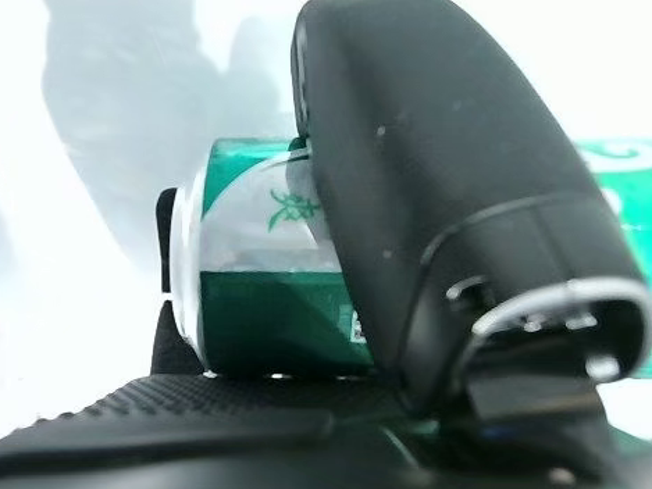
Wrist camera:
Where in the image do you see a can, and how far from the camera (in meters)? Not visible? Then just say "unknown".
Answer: x=257, y=303, 0.075 m
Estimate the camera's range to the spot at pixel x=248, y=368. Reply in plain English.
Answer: Maybe 0.079 m.
